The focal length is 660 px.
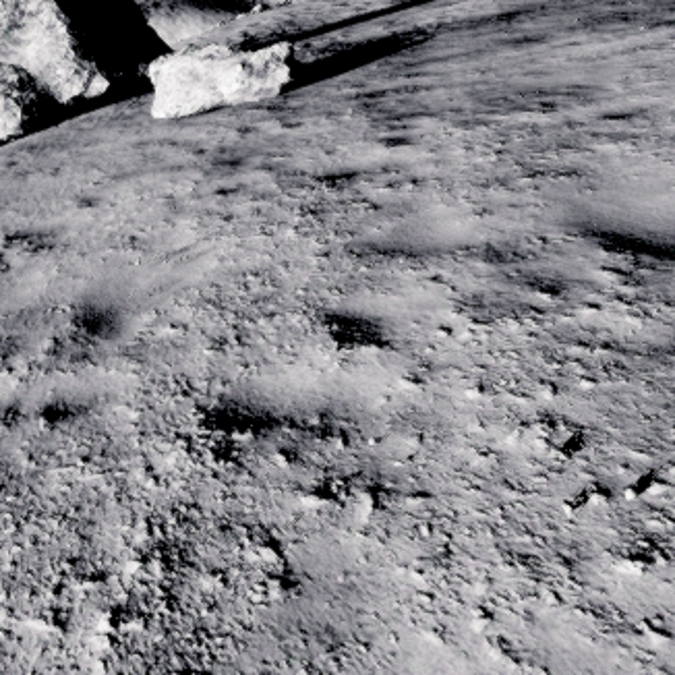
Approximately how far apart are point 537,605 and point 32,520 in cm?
250

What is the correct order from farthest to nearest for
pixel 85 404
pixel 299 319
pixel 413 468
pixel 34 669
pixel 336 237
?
pixel 336 237, pixel 299 319, pixel 85 404, pixel 413 468, pixel 34 669

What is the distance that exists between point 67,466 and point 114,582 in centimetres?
106

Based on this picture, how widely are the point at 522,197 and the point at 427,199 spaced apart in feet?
2.73

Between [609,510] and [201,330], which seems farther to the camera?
[201,330]

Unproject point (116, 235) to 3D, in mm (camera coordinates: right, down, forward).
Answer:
(-2470, -1130, 7233)

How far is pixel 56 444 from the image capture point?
3.91m

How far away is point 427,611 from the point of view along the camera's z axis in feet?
8.13

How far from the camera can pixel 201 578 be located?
279cm

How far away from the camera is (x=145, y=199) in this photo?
818cm

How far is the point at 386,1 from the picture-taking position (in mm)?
36994

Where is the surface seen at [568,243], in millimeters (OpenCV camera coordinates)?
(1566, -637, 4752)

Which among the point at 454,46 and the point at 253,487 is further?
the point at 454,46

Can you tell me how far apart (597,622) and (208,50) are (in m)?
12.9

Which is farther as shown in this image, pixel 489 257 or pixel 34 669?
pixel 489 257

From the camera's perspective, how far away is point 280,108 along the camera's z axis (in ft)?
37.5

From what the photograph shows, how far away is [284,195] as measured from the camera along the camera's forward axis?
7.05 meters

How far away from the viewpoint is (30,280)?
21.7ft

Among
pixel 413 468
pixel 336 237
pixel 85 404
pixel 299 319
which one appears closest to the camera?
pixel 413 468

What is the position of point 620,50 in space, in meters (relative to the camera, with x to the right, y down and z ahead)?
(3.62, -3.70, 9.14)

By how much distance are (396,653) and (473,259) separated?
3.09m

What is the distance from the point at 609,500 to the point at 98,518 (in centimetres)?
238

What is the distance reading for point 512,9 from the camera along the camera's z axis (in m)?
15.7
